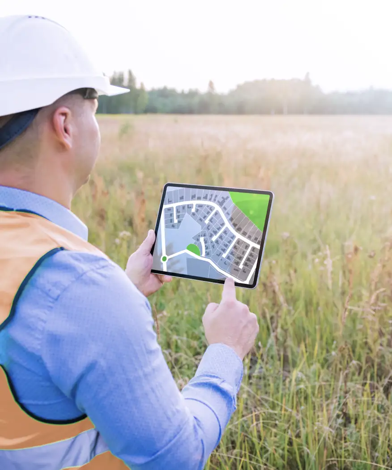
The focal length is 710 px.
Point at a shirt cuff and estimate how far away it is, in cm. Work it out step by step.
Location: (222, 365)
Edge pixels: (204, 353), (241, 378)
Span in pixels = sqrt((241 - 204)**2 + (378 - 353)**2) = 45 px
Real span ~ 9.2 cm
Depth = focal length * real span / span in pixels = 710 * 9.2 / 45 = 145.2 cm
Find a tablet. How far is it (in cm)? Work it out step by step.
Location: (211, 232)
Edge pixels: (156, 235), (267, 229)
Span in pixels = sqrt((267 - 156)**2 + (235 - 229)**2) = 111 px
Real span ~ 28.3 cm
Depth = focal length * real span / span in pixels = 710 * 28.3 / 111 = 181.0 cm
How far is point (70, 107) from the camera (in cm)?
137.4
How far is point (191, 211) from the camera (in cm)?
184.3
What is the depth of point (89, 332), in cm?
120.4
